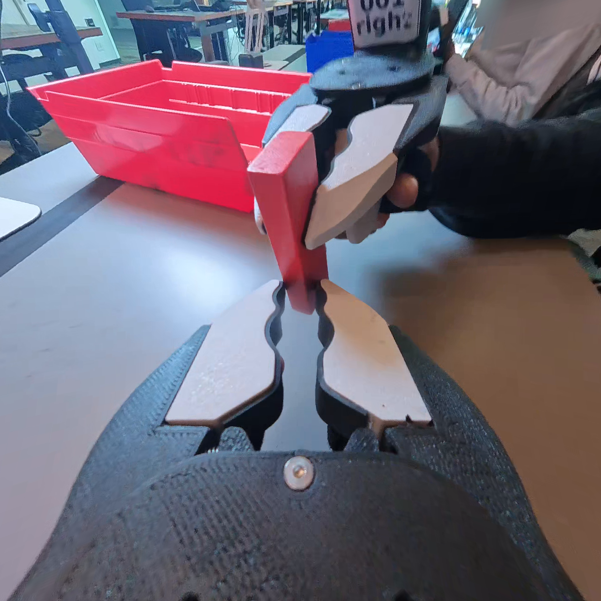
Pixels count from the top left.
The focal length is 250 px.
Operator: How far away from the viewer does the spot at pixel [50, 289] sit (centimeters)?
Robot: 23.4 centimeters.
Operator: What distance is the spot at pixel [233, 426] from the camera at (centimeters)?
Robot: 6.5 centimeters.
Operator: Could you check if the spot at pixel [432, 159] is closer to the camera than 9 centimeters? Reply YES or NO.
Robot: NO.
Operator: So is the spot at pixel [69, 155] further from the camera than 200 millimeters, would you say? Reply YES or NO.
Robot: YES.
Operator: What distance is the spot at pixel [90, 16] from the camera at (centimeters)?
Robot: 402.9 centimeters.
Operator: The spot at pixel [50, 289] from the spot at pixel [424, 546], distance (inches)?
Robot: 12.6 inches.
